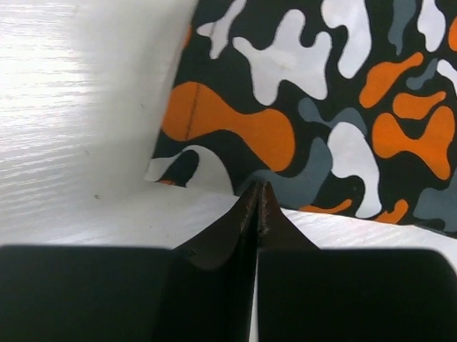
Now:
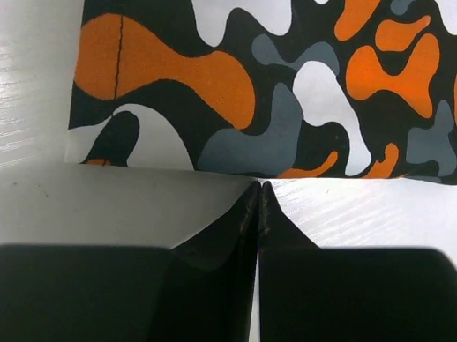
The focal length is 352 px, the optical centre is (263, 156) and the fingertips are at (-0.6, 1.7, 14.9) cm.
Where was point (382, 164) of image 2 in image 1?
[390, 214]
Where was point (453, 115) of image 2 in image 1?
out of view
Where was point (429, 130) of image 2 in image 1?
[442, 192]
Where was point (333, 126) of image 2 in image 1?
[354, 179]
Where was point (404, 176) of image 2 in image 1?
[413, 225]
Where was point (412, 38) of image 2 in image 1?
[428, 109]
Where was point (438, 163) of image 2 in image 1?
[444, 221]
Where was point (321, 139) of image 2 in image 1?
[340, 188]
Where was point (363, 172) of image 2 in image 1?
[372, 217]
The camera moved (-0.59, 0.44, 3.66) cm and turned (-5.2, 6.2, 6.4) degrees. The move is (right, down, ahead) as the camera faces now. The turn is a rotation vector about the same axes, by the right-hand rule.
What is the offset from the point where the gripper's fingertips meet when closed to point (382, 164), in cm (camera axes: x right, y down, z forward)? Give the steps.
Same point in image 1: (390, 214)
Lens distortion: small
Without the rotation = (390, 214) rotated by (5.2, -6.2, -6.4) degrees = (351, 168)
Shift in x = 351 - 382 = -31 px
Pixels from centre = 351 - 263 = 88 px
Depth = (focal length * move right - pixels from centre * move ahead) / shift = (352 * (-0.59) - 88 * 3.66) / (-31) = (-207.68 - 322.08) / (-31) = -529.76 / (-31) = 17.1 cm
Right of the camera = (x - centre x) * depth / focal length = (382 - 263) * 17.1 / 352 = 5.8 cm
Down from the camera = (y - centre y) * depth / focal length = (164 - 156) * 17.1 / 352 = 0.4 cm
From the fingertips = (right, down, depth) - fingertips = (5.8, 0.4, 17.1) - (-0.6, 1.7, 14.9) = (6.4, -1.3, 2.2) cm
Is that point where the fingertips would close? no
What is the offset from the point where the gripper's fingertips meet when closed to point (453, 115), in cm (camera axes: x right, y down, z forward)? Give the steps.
Same point in image 1: out of view, so can't triangulate
Estimated depth ≈ 20.3 cm
Right of the camera ≈ 11.2 cm
Down from the camera ≈ -2.4 cm
From the fingertips = (right, down, depth) - fingertips = (11.2, -2.4, 20.3) - (-0.6, 1.7, 14.9) = (11.8, -4.1, 5.4) cm
Is that point where the fingertips would close? no
